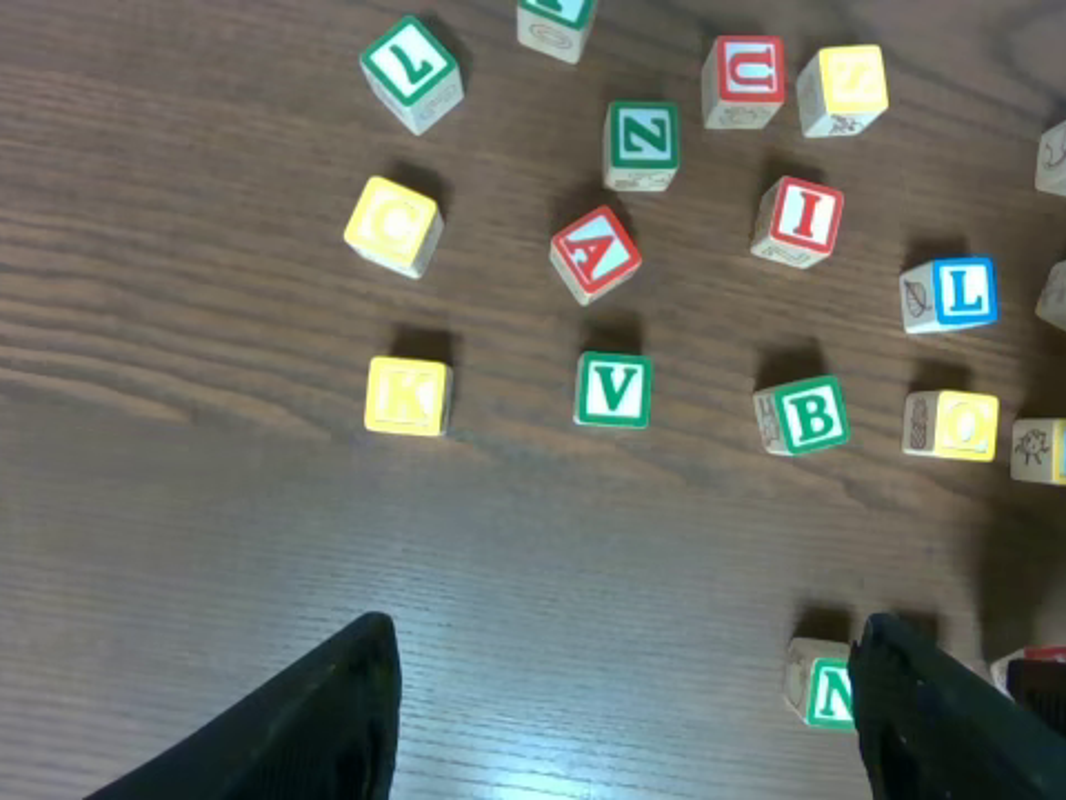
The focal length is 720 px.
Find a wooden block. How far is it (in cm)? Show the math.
Location: (409, 65)
Endpoints: (384, 101), (442, 49)
Size in pixels = sqrt((442 - 384)^2 + (101 - 49)^2) = 78 px
Physical size: about 3.3 cm
Distance = focal length * physical size / size in pixels = 720 * 3.3 / 78 = 30.5 cm
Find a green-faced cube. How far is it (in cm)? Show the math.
Location: (642, 123)
Endpoints: (640, 103), (640, 190)
Size in pixels = 190 - 103 = 87 px
Physical size: about 3.6 cm
Distance = focal length * physical size / size in pixels = 720 * 3.6 / 87 = 29.8 cm
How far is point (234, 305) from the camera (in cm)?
31.6
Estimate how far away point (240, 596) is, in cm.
31.3
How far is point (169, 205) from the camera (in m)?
0.314
